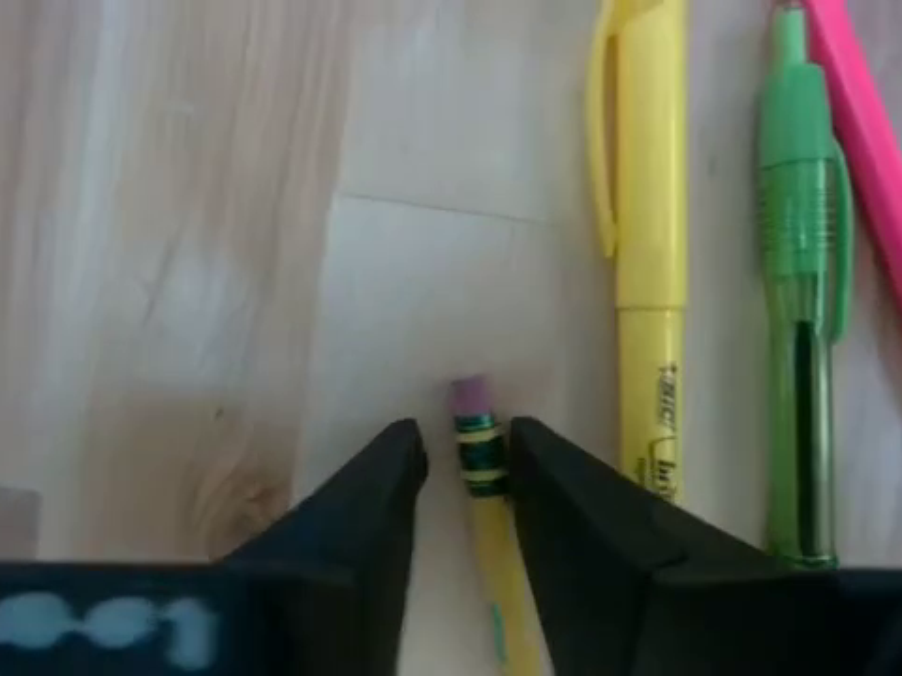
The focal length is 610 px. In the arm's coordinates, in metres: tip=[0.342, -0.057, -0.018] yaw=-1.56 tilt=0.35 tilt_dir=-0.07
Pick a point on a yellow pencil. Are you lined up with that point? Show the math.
Yellow pencil: at (482, 517)
Going straight down, the gripper lands at: (464, 451)
Gap right in the image ≈ 0.001 m
Gap up in the image ≈ -0.008 m
Image right, in the arm's axes = (cos(yaw), sin(yaw)) = (cos(-1.56), sin(-1.56)) = (0.011, -1.000)
Image up, in the arm's axes = (-sin(yaw), cos(yaw)) = (1.000, 0.011)
Move = gap right × image right + gap up × image up = 0.001 × (0.011, -1.000) + (-0.008) × (1.000, 0.011) = (-0.008, -0.001) m
New position = tip + move = (0.342, -0.057) + (-0.008, -0.001) = (0.334, -0.058) m
Length of the move = √((-0.008)² + (-0.001)²) = 0.008 m
Lined up (within 0.02 m)? 0.008 < 0.02, so yes
